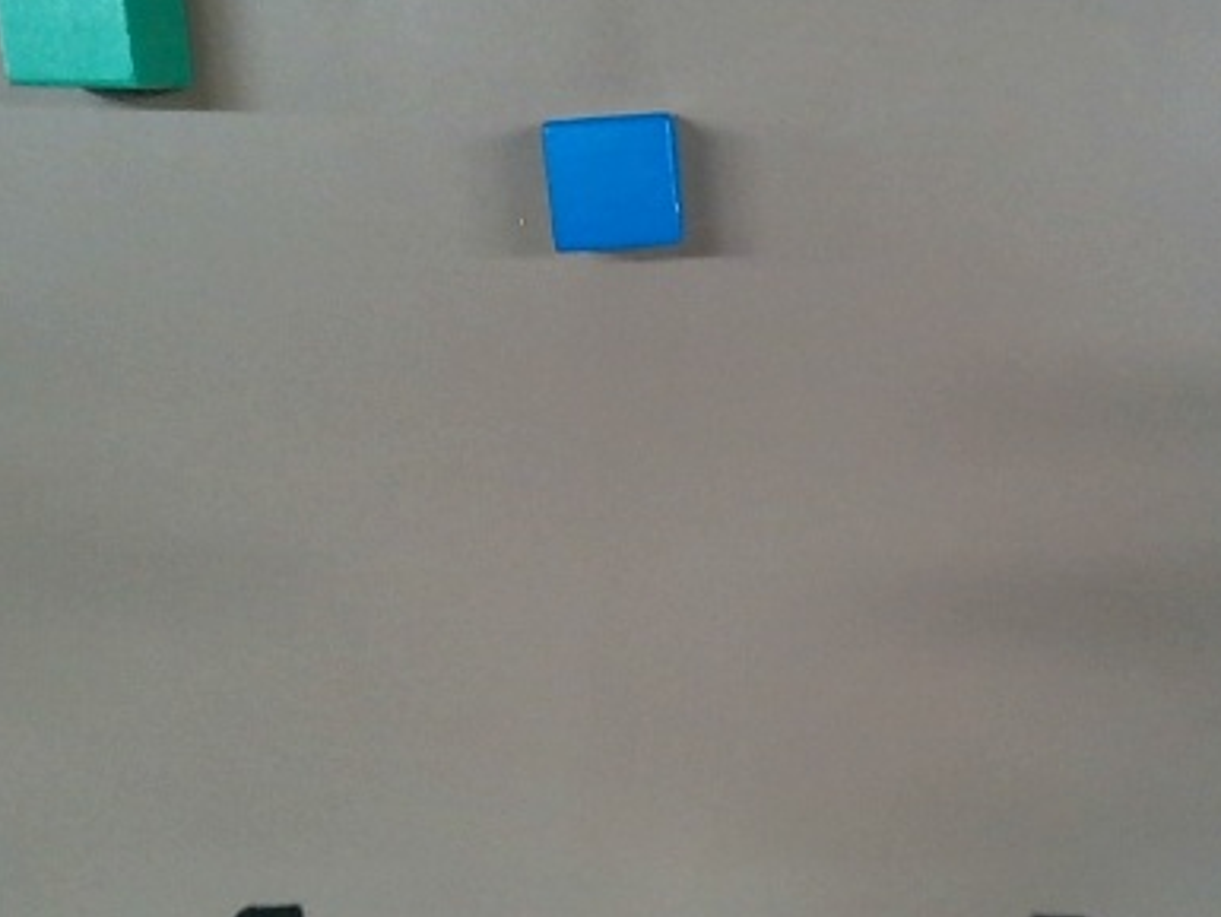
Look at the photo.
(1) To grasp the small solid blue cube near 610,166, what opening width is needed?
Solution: Probably around 50 millimeters.
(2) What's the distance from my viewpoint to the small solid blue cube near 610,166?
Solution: Looks like 468 millimeters.
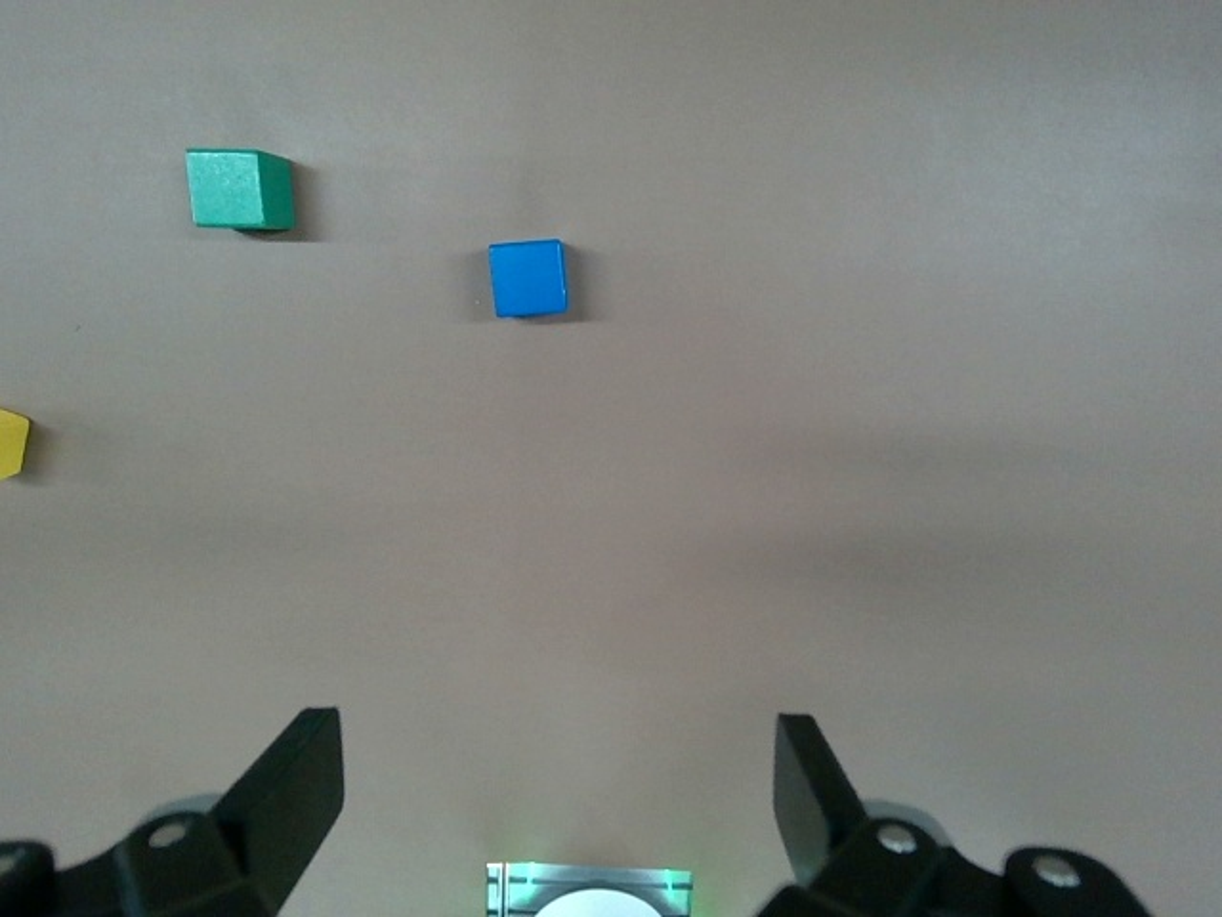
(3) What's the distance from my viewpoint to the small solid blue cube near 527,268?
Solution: Looks like 508 millimeters.
